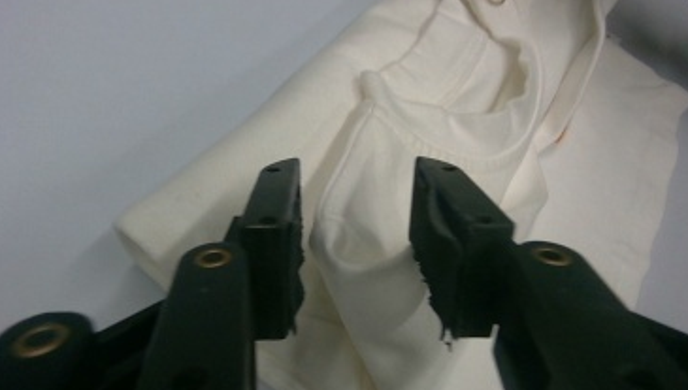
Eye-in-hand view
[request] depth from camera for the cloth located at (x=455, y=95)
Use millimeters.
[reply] Approximately 166 mm.
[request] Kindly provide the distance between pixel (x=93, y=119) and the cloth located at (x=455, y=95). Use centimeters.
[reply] Approximately 13.4 cm.
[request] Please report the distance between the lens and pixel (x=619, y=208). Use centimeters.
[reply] Approximately 20.4 cm.
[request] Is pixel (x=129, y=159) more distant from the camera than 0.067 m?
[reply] Yep.
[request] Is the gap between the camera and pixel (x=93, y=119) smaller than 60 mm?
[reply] Nope.
